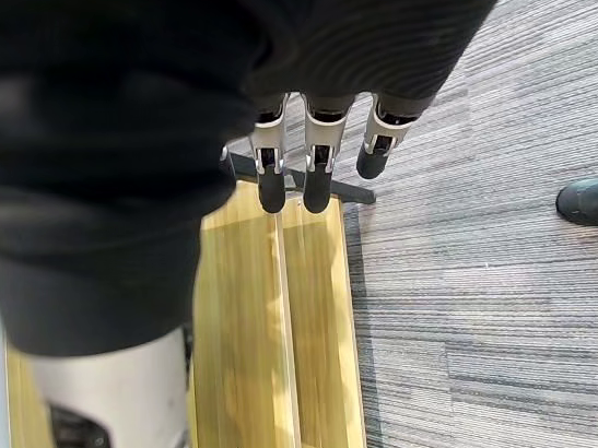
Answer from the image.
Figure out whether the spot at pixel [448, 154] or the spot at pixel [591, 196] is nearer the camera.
The spot at pixel [591, 196].
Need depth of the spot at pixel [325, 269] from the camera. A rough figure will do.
607 mm.
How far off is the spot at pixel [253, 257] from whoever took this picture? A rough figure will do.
474 mm.
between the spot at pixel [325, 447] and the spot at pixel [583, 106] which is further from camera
The spot at pixel [325, 447].
